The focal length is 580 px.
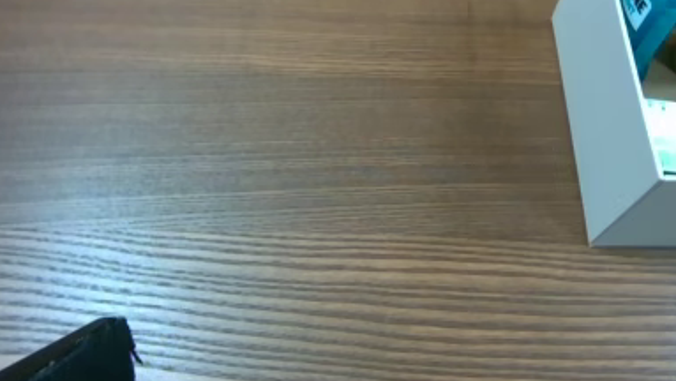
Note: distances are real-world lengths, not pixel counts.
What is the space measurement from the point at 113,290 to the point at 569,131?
1.004 ft

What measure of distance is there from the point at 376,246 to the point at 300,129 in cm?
9.6

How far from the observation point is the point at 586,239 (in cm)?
35.0

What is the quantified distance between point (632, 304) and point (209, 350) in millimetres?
250

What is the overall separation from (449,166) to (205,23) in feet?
0.690

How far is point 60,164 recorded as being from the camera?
15.34 inches

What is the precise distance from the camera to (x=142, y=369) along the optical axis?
337mm

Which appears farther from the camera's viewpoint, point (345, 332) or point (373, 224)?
point (373, 224)

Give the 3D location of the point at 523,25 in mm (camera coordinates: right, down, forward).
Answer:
(142, -127, 419)

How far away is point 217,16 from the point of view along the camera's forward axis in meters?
0.433

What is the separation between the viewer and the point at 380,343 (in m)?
0.334

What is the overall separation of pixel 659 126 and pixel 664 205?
9.4cm

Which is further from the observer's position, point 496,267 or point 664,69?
point 664,69

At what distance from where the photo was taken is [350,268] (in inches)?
13.87

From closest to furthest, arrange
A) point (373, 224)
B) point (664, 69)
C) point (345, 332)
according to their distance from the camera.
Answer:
1. point (345, 332)
2. point (373, 224)
3. point (664, 69)

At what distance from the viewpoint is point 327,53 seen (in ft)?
1.364

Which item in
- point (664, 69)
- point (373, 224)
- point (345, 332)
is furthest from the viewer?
point (664, 69)

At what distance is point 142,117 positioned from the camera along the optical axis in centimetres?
40.1

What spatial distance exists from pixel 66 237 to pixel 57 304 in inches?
1.58

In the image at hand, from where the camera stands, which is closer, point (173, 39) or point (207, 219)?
point (207, 219)

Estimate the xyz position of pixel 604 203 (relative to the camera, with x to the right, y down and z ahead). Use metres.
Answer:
(0.156, 0.008, 0.320)

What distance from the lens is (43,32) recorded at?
43.4cm

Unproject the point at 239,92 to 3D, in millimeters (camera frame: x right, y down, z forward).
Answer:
(-67, -69, 406)
